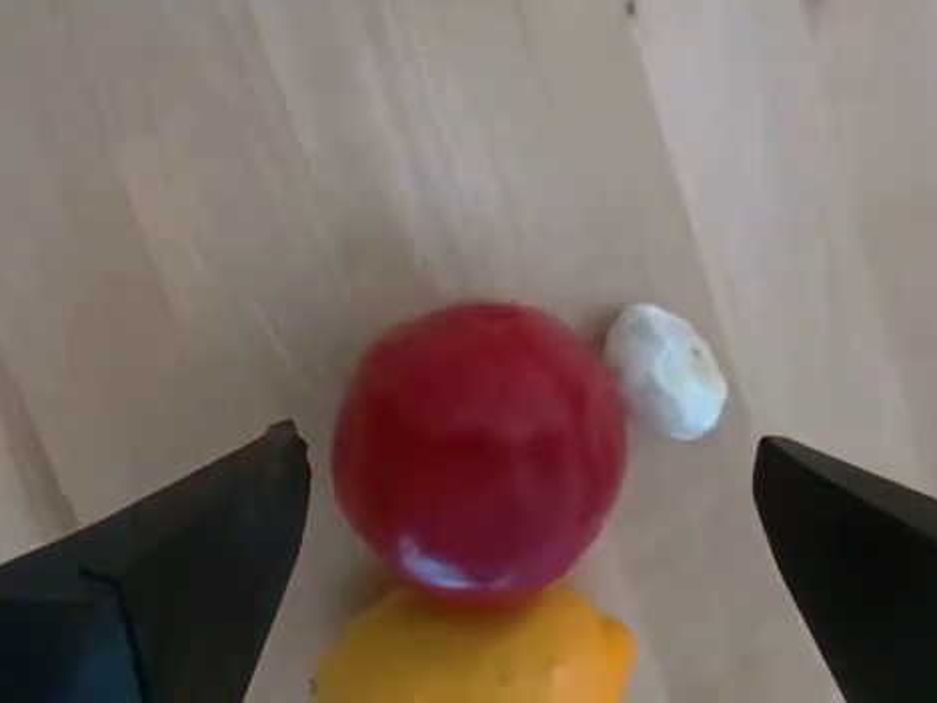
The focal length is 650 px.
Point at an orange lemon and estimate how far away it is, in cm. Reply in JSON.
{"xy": [477, 653], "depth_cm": 14.4}
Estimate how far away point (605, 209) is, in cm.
17.3
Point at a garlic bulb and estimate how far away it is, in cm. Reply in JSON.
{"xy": [667, 373], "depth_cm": 15.3}
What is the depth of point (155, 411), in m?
0.171
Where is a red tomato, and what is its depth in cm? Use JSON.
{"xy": [479, 447], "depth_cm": 12.0}
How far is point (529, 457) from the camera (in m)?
0.121
